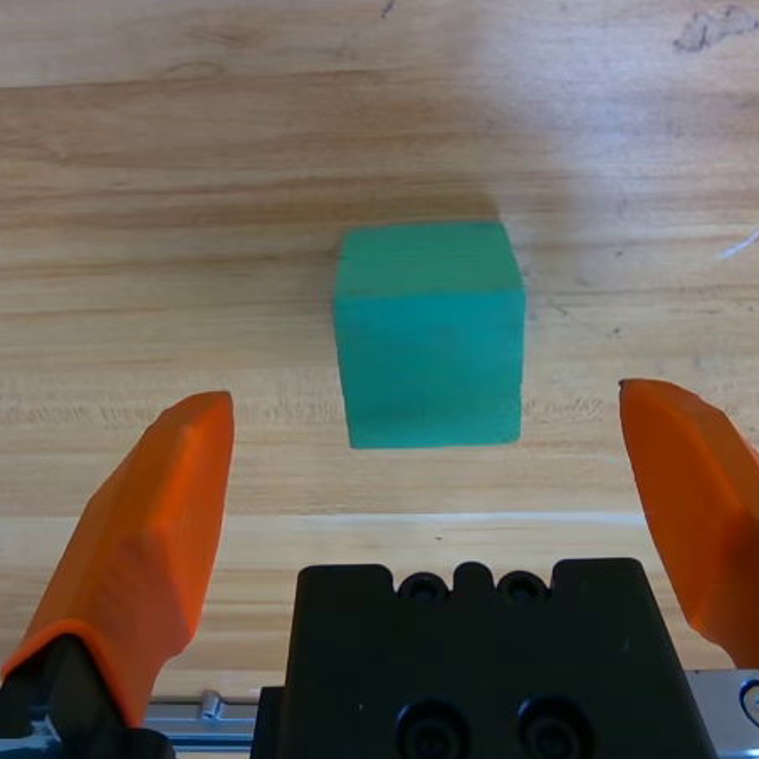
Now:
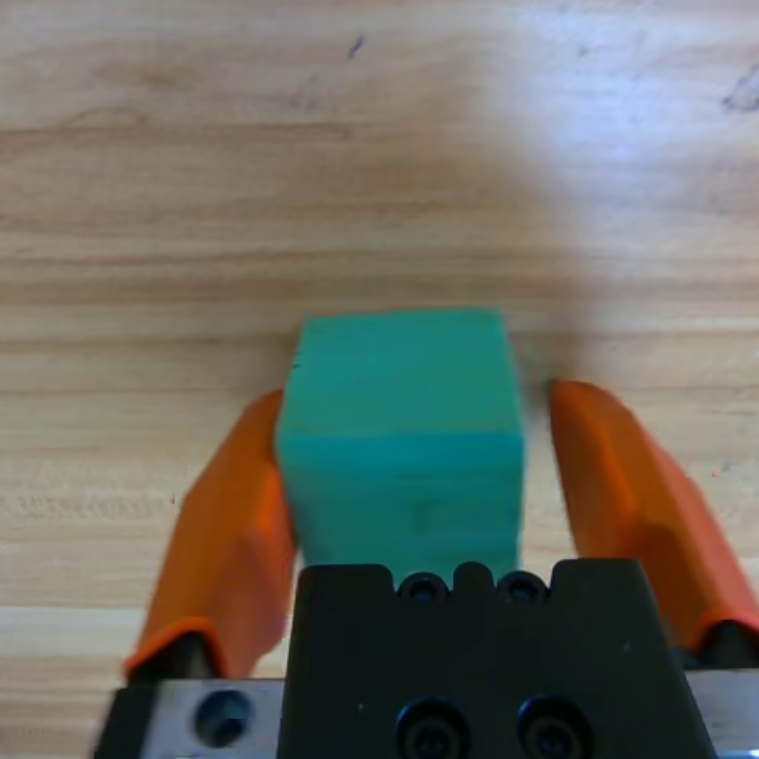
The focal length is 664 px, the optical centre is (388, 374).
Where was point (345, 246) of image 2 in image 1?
[379, 172]
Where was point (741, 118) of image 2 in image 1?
[688, 57]
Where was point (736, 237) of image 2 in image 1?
[691, 156]
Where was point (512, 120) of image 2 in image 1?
[510, 63]
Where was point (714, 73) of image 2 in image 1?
[665, 21]
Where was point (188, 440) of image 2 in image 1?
[247, 350]
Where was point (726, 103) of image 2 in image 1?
[676, 45]
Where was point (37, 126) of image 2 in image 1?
[138, 79]
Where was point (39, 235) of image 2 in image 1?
[133, 170]
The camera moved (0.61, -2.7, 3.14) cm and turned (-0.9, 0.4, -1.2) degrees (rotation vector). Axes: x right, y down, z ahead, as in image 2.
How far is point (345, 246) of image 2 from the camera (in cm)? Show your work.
In image 1: (379, 172)
Lens distortion: small
Corrected for the turn = (379, 172) rotated by (0.9, -0.4, 1.2) degrees = (379, 160)
Disparity in y = 160 − 246 = -86 px
Pixels from centre = 160 − 374 = -214 px
Depth = (focal length × move down − pixels from centre × move ahead) ÷ disparity = (664 × (-2.7) − (-214) × 3.14) ÷ (-86) = (-1792.8 − (-671.96)) ÷ (-86) = -1120.84 ÷ (-86) = 13.0 cm
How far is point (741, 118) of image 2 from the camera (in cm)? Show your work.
In image 1: (688, 57)
Lens distortion: small
Corrected for the turn = (688, 57) rotated by (0.9, -0.4, 1.2) degrees = (691, 51)
Disparity in y = 51 − 118 = -67 px
Pixels from centre = 51 − 374 = -323 px
Depth = (focal length × move down − pixels from centre × move ahead) ÷ disparity = (664 × (-2.7) − (-323) × 3.14) ÷ (-67) = (-1792.8 − (-1014.22)) ÷ (-67) = -778.58 ÷ (-67) = 11.6 cm
